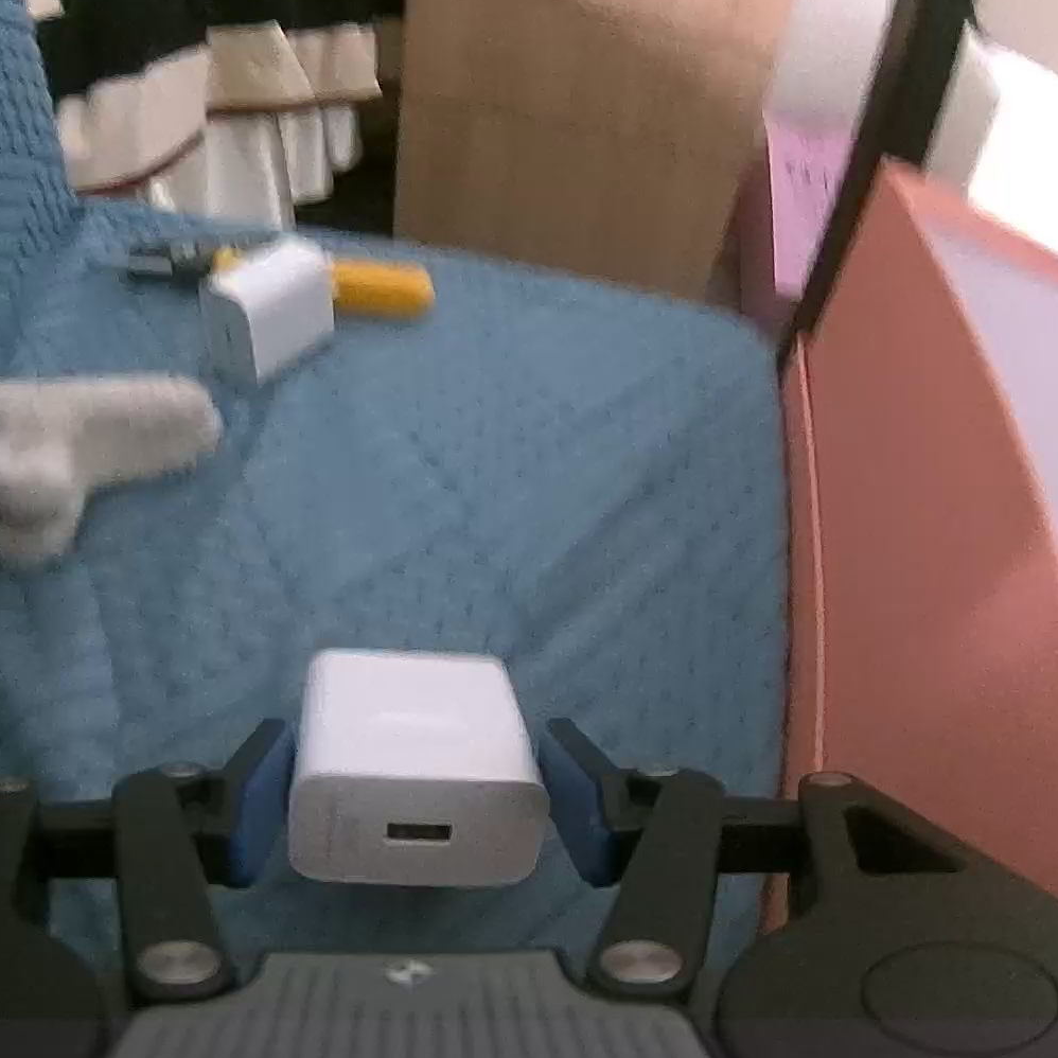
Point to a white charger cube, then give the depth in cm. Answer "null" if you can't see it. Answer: (x=417, y=789), 12 centimeters
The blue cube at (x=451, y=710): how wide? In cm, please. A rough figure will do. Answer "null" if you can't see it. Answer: null
